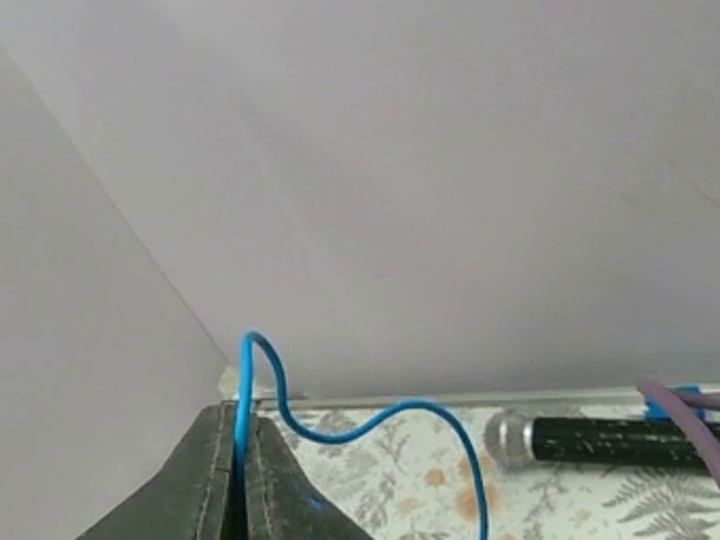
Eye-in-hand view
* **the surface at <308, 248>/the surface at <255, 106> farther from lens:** the surface at <308, 248>
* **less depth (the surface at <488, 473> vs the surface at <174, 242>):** the surface at <488, 473>
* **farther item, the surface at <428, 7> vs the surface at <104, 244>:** the surface at <104, 244>
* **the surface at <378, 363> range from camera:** 0.928 m
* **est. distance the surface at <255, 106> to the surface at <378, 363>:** 0.335 m
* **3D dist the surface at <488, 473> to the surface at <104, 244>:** 0.469 m
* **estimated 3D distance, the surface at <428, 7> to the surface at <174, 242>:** 0.432 m
